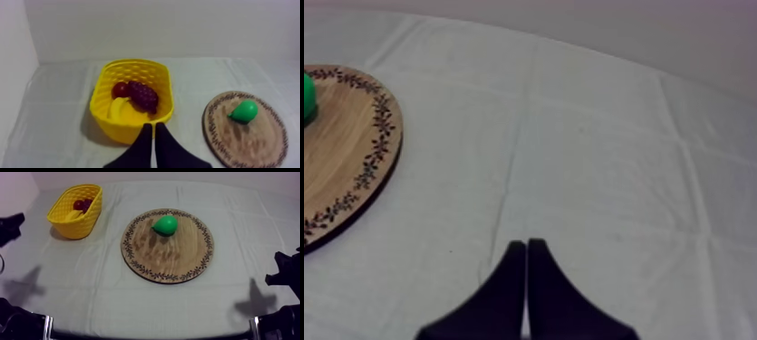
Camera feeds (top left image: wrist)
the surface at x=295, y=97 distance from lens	56 cm
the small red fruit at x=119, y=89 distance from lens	51 cm
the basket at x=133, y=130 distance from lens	35 cm
